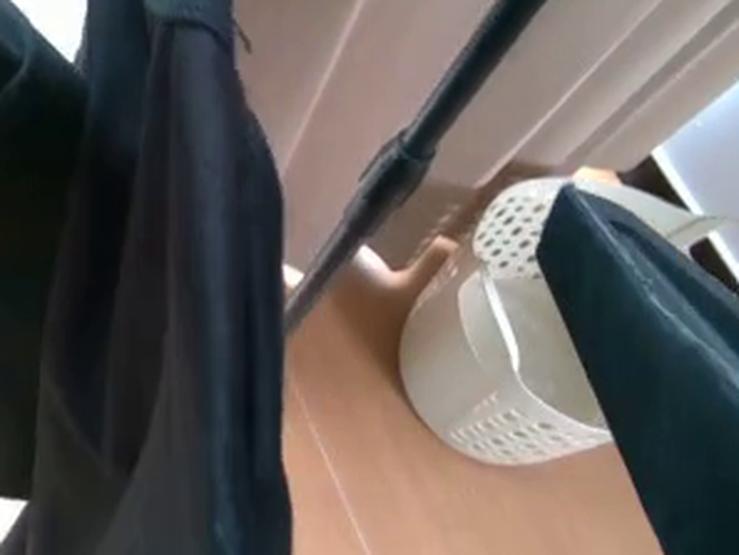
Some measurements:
Measured from the camera, the farther of point column 717, row 187 and point column 429, row 297 is point column 717, row 187.
The distance from point column 717, row 187 to point column 317, row 516 is 0.95 m.
Out of point column 678, row 167 and point column 376, row 536, the one further from the camera is point column 678, row 167.
Point column 717, row 63 lies at roughly 1.37 m from the camera.
From the look of it, point column 538, row 190 is 1.23 m from the camera.
